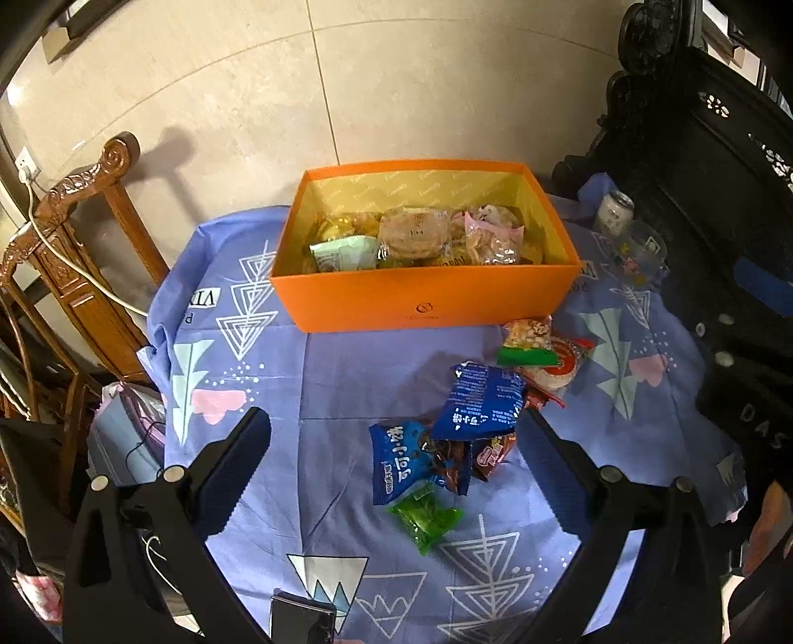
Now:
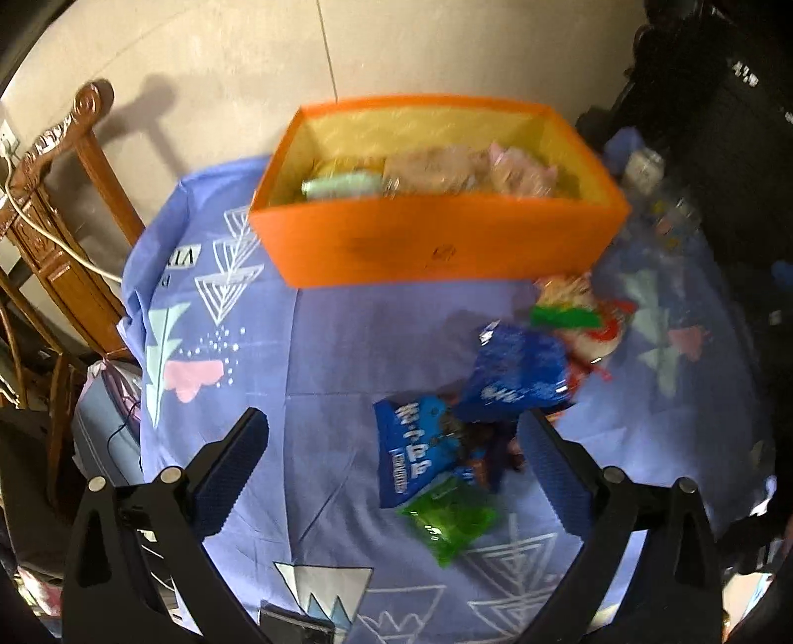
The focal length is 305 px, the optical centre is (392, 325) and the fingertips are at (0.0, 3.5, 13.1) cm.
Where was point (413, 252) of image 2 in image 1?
[401, 307]
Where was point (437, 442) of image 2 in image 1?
[417, 456]
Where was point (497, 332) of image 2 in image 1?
[467, 370]
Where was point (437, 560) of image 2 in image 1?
[419, 549]
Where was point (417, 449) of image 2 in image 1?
[402, 460]
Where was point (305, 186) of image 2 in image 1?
[312, 247]
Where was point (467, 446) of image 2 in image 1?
[440, 458]
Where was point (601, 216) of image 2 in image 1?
[560, 272]
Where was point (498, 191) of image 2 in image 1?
[469, 257]
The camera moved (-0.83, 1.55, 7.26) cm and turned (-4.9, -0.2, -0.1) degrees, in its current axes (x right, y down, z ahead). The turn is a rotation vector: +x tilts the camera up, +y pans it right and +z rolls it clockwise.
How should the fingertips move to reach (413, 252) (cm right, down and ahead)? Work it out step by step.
Same point in image 1: (401, 307)
Lens distortion: small
With the camera's turn undone = (401, 307) rotated by (4.9, 0.2, 0.1) degrees = (402, 281)
Shift in y = 281 − 252 = 29 px
Pixels from centre = 281 − 325 = -44 px
Depth = (focal length × move down − pixels from centre × move ahead) / shift = (305 × 1.55 − (-44) × 7.26) / 29 = (472.75 − (-319.44)) / 29 = 792.19 / 29 = 27.3 cm
Right of the camera ≈ 2.0 cm
Down from the camera ≈ -6.7 cm
Offset = (right, down, depth) − fingertips = (2.0, -6.7, 27.3) − (0.0, 3.5, 13.1) = (2.0, -10.2, 14.2) cm
Is that point where the fingertips would close? no
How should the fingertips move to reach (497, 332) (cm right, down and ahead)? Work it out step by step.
Same point in image 1: (467, 370)
Lens distortion: too large to triangulate
Estimated depth ≈ 24.5 cm
Right of the camera ≈ 8.9 cm
Down from the camera ≈ 0.5 cm
Offset = (right, down, depth) − fingertips = (8.9, 0.5, 24.5) − (0.0, 3.5, 13.1) = (8.9, -3.0, 11.4) cm
Is that point where the fingertips would close? no
